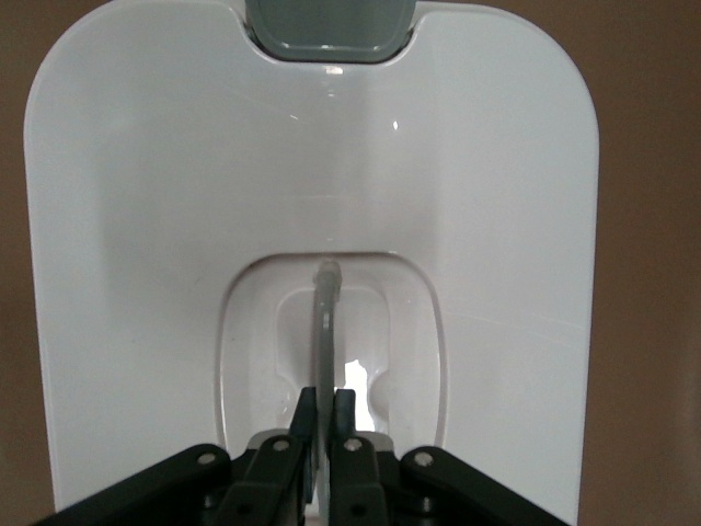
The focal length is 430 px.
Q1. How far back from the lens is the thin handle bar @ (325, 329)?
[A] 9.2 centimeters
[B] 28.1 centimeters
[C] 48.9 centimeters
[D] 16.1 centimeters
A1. [D] 16.1 centimeters

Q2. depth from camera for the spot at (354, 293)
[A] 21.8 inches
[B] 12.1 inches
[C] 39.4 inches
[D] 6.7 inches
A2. [D] 6.7 inches

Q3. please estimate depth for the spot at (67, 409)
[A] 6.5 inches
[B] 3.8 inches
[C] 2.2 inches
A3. [A] 6.5 inches

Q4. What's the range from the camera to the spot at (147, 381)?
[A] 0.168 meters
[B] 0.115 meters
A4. [A] 0.168 meters

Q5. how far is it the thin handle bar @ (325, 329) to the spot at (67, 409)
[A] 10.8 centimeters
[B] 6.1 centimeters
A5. [A] 10.8 centimeters

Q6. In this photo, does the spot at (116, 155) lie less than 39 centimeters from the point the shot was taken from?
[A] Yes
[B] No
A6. [A] Yes

